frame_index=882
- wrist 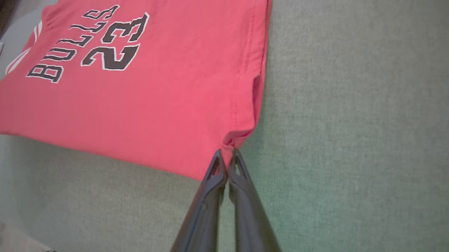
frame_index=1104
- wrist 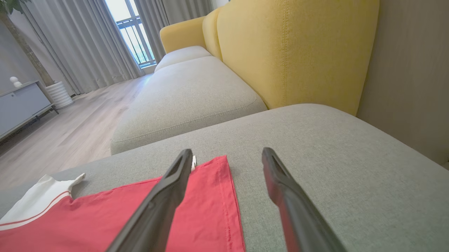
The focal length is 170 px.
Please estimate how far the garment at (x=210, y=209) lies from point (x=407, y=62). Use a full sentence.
The garment at (x=210, y=209) and point (x=407, y=62) are 61.1 centimetres apart.
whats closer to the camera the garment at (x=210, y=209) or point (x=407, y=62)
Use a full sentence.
From the camera's viewpoint, the closer of the garment at (x=210, y=209) and point (x=407, y=62) is the garment at (x=210, y=209).
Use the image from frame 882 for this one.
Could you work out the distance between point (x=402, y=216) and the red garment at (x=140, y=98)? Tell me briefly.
Straight-line distance, point (x=402, y=216) to the red garment at (x=140, y=98): 24.9 centimetres.
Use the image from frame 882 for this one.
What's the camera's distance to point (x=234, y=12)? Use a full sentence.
Seen from the camera, point (x=234, y=12) lies at a depth of 17.8 centimetres.
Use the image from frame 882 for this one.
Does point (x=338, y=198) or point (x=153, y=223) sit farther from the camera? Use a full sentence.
Of point (x=338, y=198) and point (x=153, y=223), the one sitting further away is point (x=153, y=223).
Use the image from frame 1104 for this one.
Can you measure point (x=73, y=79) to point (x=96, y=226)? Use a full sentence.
The 3D distance between point (x=73, y=79) and point (x=96, y=226) comes to 402.6 centimetres.
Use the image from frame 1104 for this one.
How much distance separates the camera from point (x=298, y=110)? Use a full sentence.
From where the picture was taken, point (x=298, y=110) is about 41.3 centimetres away.
